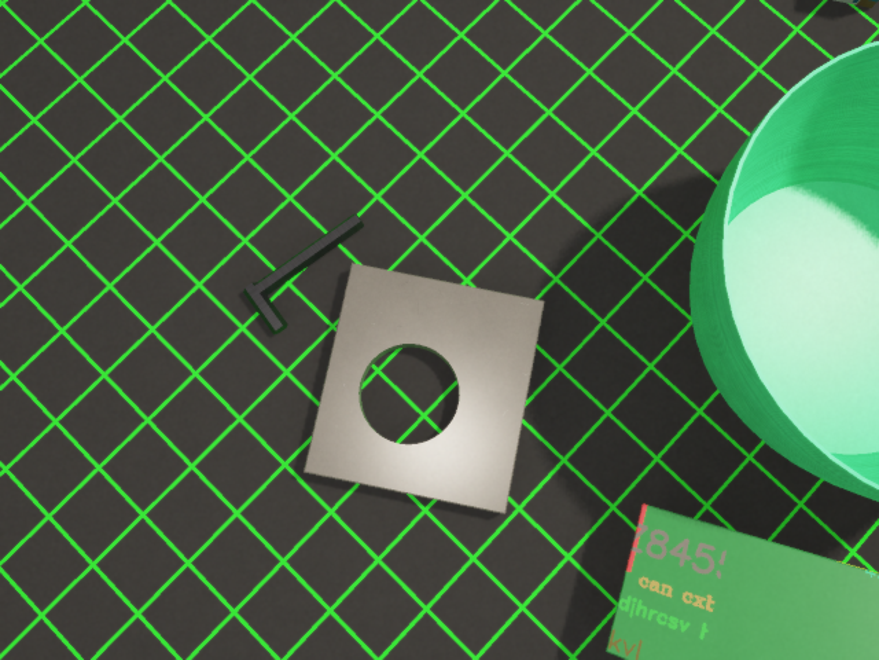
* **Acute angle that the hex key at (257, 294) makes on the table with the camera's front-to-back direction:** 54 deg
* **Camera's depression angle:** 80 deg
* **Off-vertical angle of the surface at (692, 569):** 63 deg
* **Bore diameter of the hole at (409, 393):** 3.8 centimetres
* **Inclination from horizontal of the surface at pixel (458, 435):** 0 deg
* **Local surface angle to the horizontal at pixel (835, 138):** 70 deg
